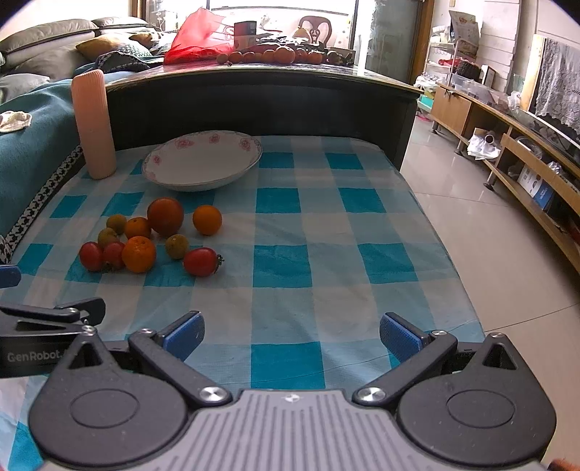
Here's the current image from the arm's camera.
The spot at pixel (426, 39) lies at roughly 1672 millimetres from the camera.
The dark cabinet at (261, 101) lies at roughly 399 millimetres from the camera.
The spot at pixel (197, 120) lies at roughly 411 millimetres from the camera.
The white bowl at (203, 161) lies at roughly 378 millimetres from the camera.
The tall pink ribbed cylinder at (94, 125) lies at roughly 291 millimetres from the camera.
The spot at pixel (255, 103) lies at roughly 400 millimetres from the camera.
